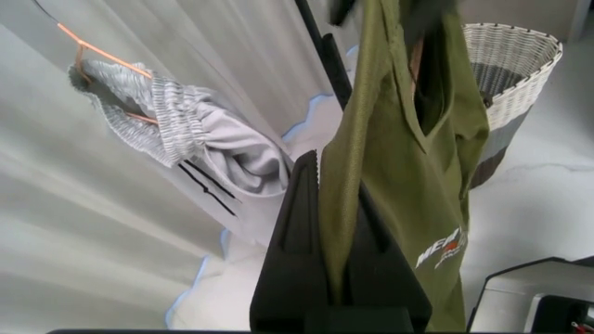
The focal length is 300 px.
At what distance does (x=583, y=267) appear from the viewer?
657 mm

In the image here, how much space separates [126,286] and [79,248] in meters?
0.263

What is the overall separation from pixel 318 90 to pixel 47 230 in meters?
1.304

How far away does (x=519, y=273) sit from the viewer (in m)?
0.691

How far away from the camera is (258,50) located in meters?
1.264

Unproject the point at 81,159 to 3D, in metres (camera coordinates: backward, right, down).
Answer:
(-0.893, -0.638, -0.028)

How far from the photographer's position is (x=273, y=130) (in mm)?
1463

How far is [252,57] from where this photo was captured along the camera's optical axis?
1250 millimetres

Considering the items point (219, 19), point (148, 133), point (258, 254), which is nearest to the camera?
point (148, 133)

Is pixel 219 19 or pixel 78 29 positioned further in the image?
pixel 219 19

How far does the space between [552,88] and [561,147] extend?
0.910 ft

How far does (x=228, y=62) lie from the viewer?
3.831 feet

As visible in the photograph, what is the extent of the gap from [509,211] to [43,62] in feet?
4.732

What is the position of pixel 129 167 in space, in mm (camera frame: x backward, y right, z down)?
(-1017, -560, -3)

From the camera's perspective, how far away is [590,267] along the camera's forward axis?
657 millimetres

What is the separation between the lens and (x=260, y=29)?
1239mm

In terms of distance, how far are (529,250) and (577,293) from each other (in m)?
0.323

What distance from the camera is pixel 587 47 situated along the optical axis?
3.879 feet

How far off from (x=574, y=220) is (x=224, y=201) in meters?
1.052

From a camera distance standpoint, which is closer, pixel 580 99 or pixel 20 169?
pixel 20 169

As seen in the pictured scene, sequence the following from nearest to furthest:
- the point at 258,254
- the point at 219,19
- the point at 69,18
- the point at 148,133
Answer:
the point at 148,133
the point at 69,18
the point at 219,19
the point at 258,254

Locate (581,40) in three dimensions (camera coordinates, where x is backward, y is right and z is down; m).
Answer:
(-1.209, 1.158, -0.518)

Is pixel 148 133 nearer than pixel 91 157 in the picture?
Yes
